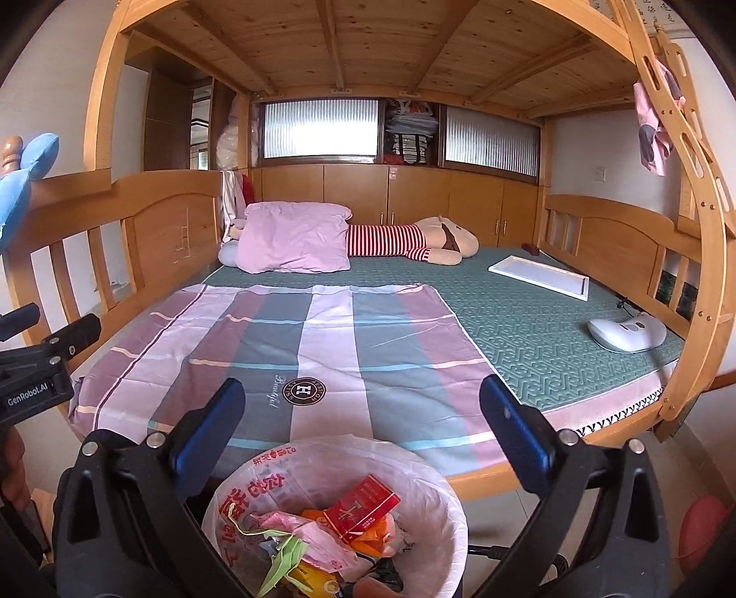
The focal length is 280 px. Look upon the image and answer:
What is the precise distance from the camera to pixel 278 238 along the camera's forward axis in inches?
46.11

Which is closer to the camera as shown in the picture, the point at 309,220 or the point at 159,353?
the point at 159,353

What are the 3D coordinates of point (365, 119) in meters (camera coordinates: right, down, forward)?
(0.007, -1.102, 1.496)

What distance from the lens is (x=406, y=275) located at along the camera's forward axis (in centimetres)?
114.3

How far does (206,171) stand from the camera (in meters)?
1.025

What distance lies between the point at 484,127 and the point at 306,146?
45.37 inches

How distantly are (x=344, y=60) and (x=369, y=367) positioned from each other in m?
1.284

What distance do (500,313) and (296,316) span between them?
622 mm

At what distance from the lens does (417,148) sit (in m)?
1.658

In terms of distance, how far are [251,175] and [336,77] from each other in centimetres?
78.5

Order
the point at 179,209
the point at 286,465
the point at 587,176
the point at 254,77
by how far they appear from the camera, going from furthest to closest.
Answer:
the point at 587,176, the point at 254,77, the point at 179,209, the point at 286,465

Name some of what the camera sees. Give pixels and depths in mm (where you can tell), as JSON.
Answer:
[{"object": "red box", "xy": [361, 508], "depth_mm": 272}, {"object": "green wrapper", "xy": [283, 559]}, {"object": "bed", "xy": [529, 322], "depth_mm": 767}, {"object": "bin", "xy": [442, 502], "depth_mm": 232}]

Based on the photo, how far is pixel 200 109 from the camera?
2569 mm

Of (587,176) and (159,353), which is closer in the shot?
(159,353)

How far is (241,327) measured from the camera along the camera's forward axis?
703mm

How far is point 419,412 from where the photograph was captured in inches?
17.98

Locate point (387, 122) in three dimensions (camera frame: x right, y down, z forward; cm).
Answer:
(14.6, -115.3, 159.4)

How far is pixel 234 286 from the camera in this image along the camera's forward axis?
39.05 inches
